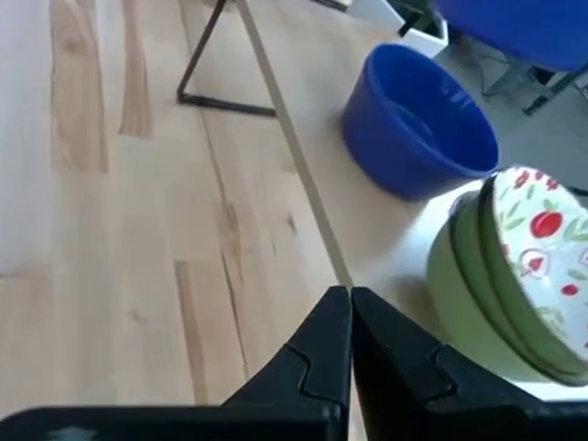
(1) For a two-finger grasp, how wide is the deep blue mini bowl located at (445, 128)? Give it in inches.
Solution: roughly 3.8 inches
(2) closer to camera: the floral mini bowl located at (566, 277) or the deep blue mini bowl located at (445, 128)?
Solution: the floral mini bowl
